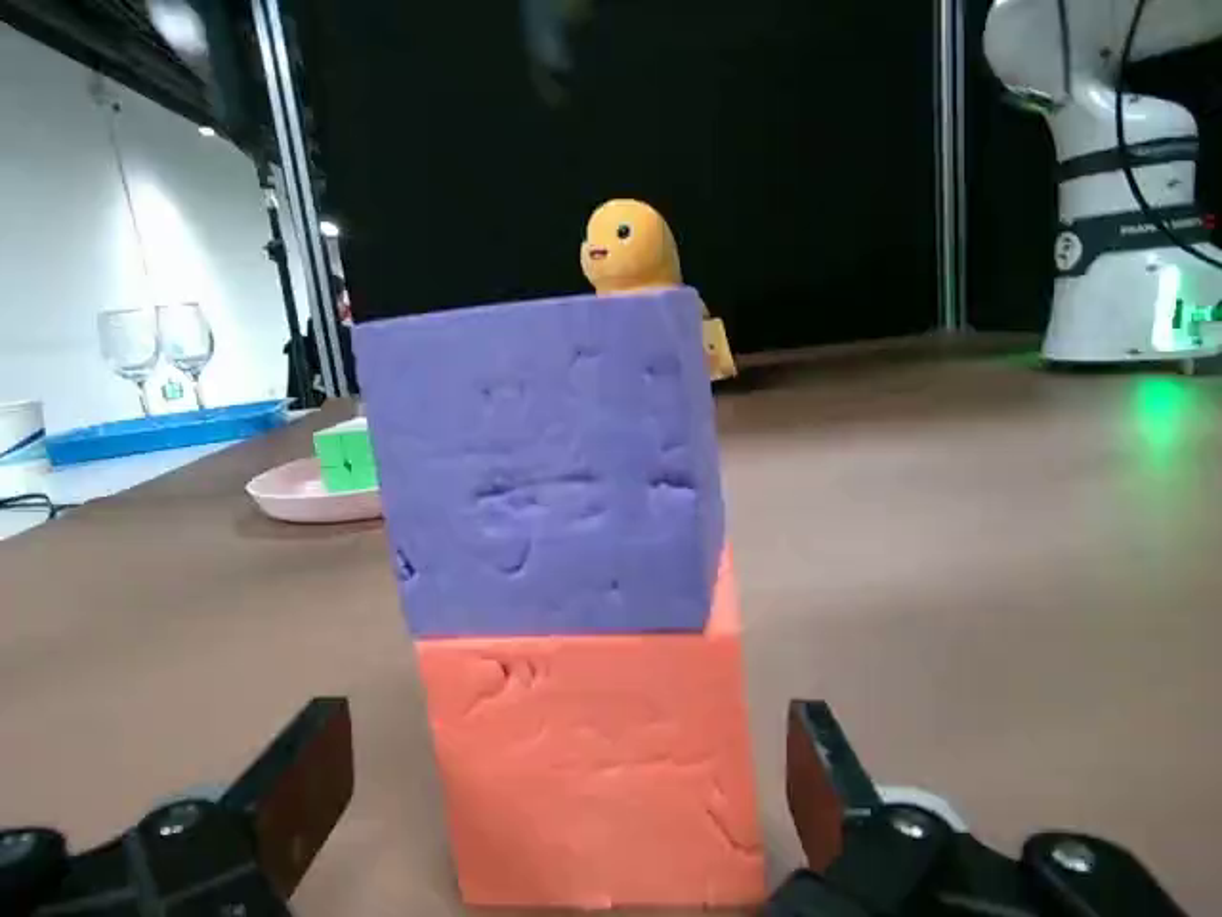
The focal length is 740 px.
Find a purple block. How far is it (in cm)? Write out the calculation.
Location: (545, 469)
Edges: (527, 300), (559, 633)
Span in pixels = √((559 − 527)² + (633 − 300)²) = 335 px
Actual span ≈ 6.0 cm
Distance = focal length × actual span ÷ span in pixels = 740 × 6.0 ÷ 335 = 13.3 cm
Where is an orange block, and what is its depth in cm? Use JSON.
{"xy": [583, 791], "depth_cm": 14.5}
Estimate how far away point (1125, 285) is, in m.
0.699
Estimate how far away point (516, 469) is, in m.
0.132
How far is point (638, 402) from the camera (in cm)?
12.6
